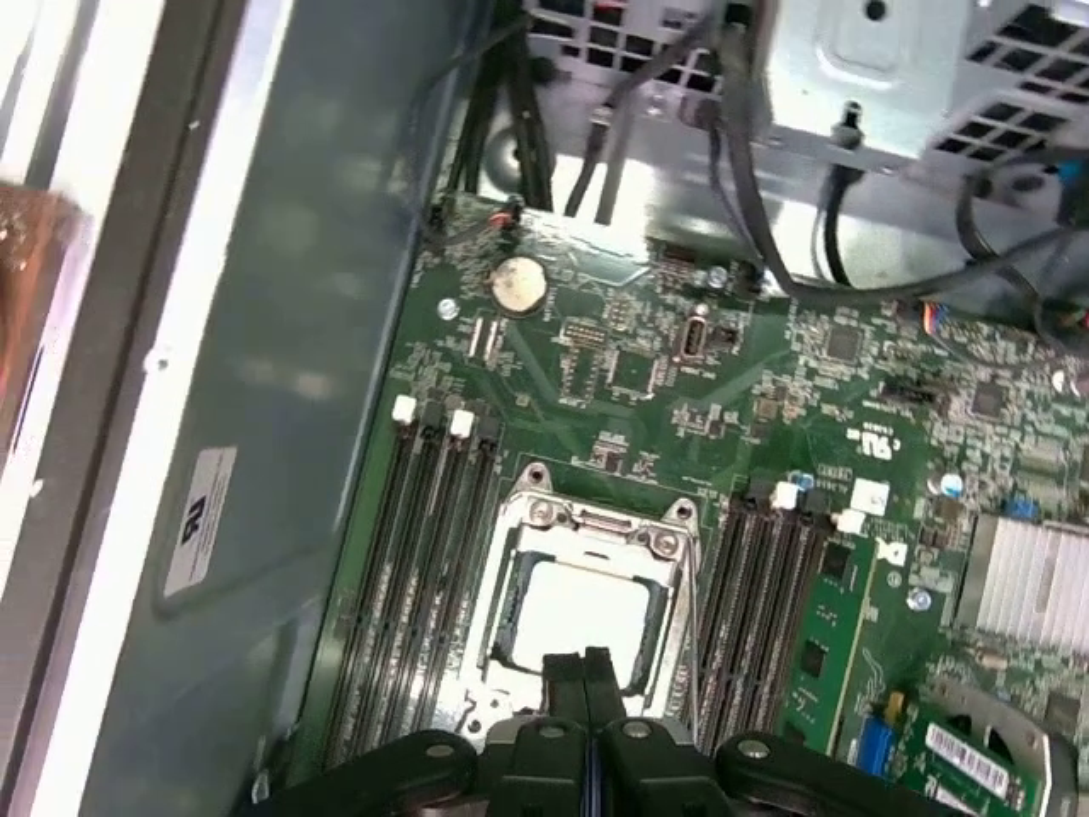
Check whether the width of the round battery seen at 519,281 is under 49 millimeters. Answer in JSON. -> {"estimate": true}
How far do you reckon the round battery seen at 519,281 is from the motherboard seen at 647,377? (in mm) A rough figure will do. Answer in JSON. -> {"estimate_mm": 58}
